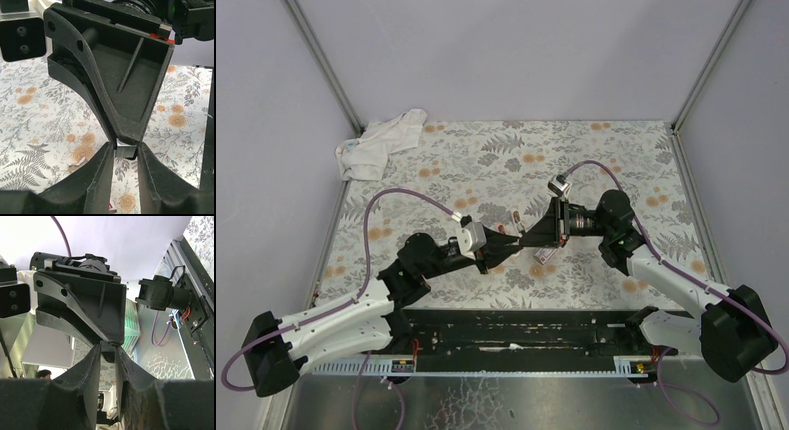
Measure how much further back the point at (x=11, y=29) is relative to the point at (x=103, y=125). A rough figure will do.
approx. 5 centimeters
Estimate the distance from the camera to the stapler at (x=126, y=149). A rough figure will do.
approx. 14 centimeters
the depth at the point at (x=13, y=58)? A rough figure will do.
approx. 23 centimeters
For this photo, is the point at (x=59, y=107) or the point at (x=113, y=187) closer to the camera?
the point at (x=113, y=187)
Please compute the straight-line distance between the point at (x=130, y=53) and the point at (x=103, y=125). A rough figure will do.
approx. 6 centimeters
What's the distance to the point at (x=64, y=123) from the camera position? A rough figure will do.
approx. 57 centimeters
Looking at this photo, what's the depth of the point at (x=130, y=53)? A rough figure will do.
approx. 18 centimeters
